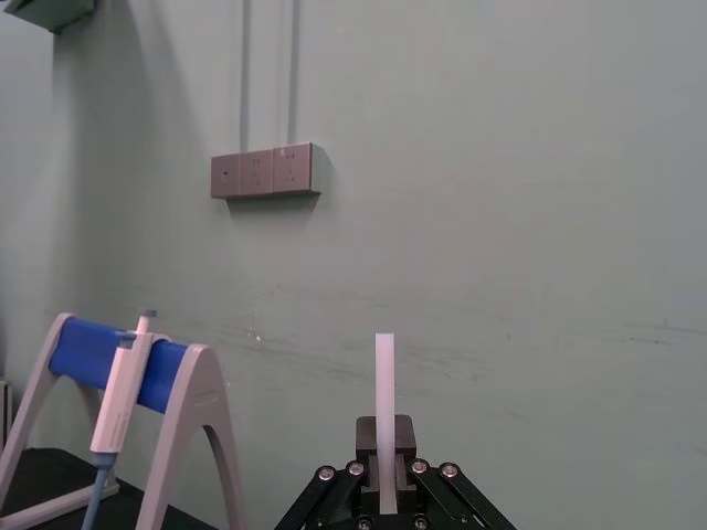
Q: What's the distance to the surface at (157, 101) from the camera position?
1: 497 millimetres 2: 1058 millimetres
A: 2
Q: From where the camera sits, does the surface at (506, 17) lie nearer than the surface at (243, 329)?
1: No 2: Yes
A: 2
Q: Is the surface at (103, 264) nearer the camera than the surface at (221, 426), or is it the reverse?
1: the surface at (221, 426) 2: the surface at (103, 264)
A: 1
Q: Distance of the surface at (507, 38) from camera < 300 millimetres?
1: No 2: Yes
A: 1
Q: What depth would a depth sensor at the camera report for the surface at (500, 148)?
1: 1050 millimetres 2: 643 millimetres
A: 2
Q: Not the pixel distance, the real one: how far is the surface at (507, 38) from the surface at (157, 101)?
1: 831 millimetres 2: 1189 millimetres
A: 1
